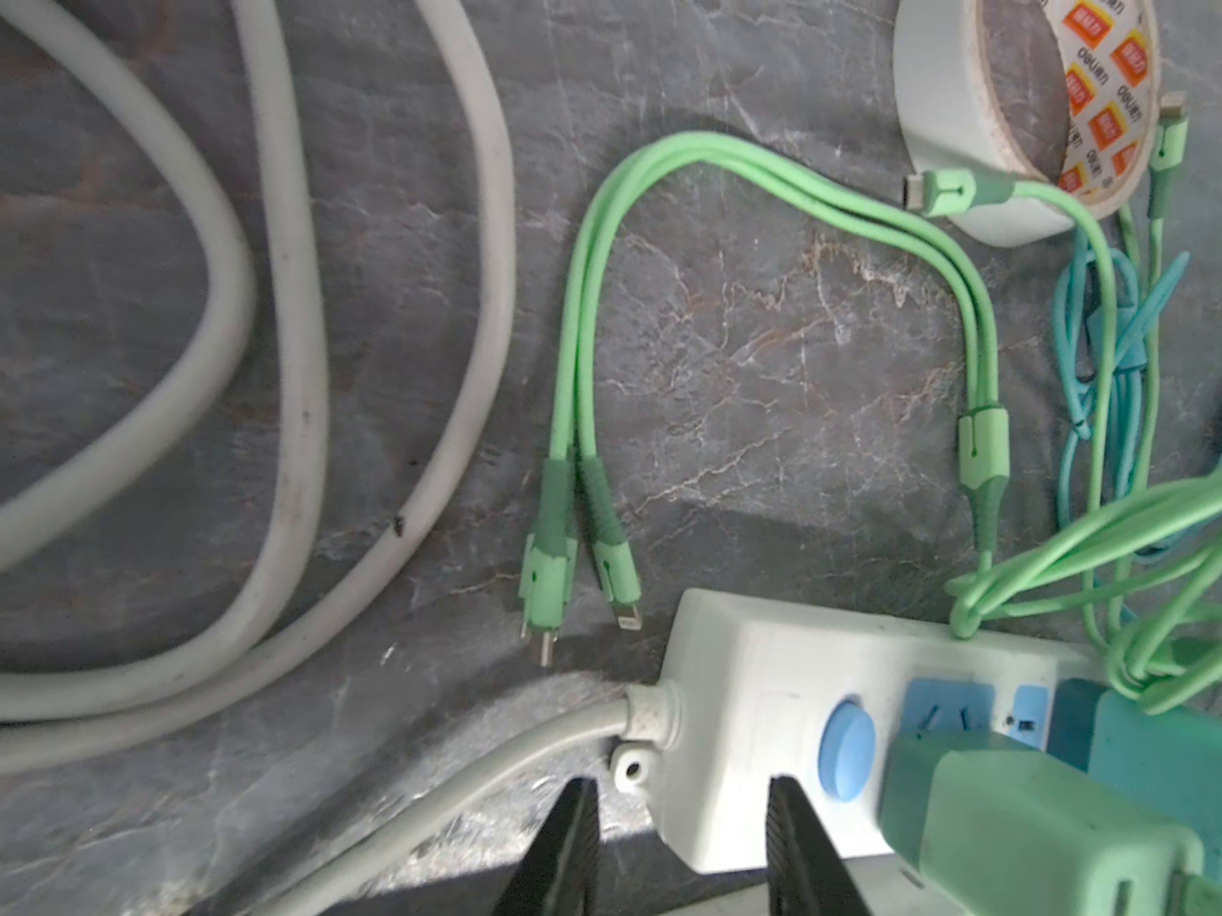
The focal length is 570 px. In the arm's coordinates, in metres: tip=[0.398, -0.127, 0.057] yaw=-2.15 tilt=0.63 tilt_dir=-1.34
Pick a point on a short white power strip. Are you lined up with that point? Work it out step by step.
Short white power strip: at (760, 667)
Spot straight below the gripper: (603, 727)
Offset right in the image ≈ 0.026 m
Offset up in the image ≈ 0.015 m
Image right, in the arm's axes = (cos(yaw), sin(yaw)) = (cos(-2.15), sin(-2.15)) = (-0.547, -0.837)
Image up, in the arm's axes = (-sin(yaw), cos(yaw)) = (0.837, -0.547)
Move = offset right × image right + offset up × image up = 0.026 × (-0.547, -0.837) + 0.015 × (0.837, -0.547) = (-0.002, -0.030) m
Target = tip + move = (0.398, -0.127) + (-0.002, -0.030) = (0.396, -0.157) m
Length of the move = √((-0.002)² + (-0.030)²) = 0.030 m
Lined up (within 0.02 m)? 0.030 ≥ 0.02, so no
